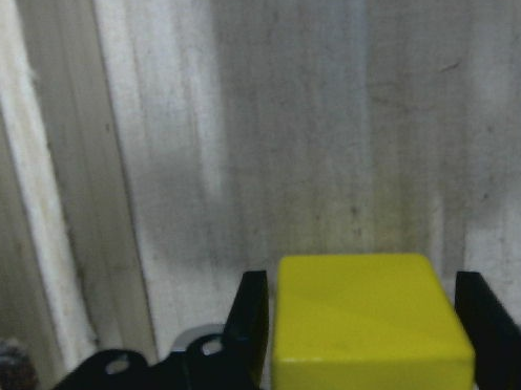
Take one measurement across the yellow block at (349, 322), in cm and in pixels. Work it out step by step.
Real size ≈ 4.8 cm
Edges: (275, 322), (459, 322)
Apparent size = 459 - 275 = 184 px
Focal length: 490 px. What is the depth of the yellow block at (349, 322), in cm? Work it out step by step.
Distance = focal length · real size / apparent size = 490 · 4.8 / 184 = 12.8 cm
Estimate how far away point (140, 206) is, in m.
0.154
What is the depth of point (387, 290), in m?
0.140
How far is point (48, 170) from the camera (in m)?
0.142
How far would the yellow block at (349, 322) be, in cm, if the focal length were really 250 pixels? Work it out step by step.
Distance = focal length · real size / apparent size = 250 · 4.8 / 184 = 6.5 cm
